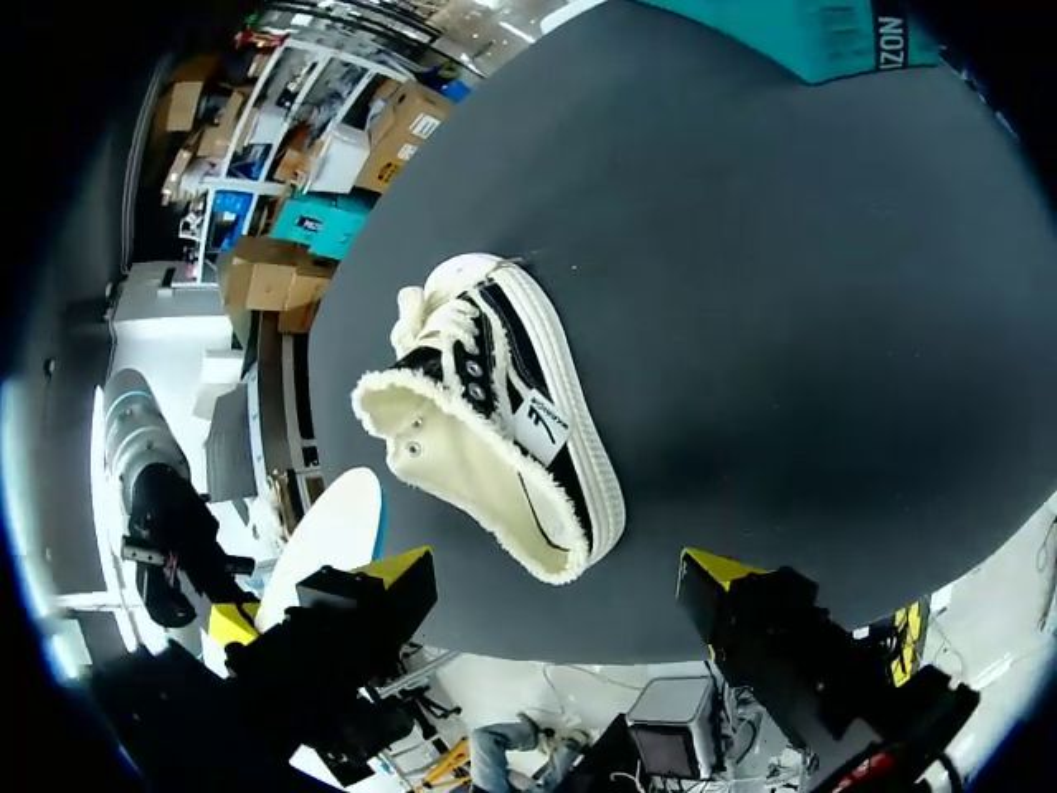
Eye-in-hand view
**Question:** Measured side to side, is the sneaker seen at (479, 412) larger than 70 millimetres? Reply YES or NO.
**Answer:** YES

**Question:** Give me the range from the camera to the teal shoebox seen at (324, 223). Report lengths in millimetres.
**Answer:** About 1140 millimetres

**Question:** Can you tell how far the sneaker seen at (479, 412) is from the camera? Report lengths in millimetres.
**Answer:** About 171 millimetres

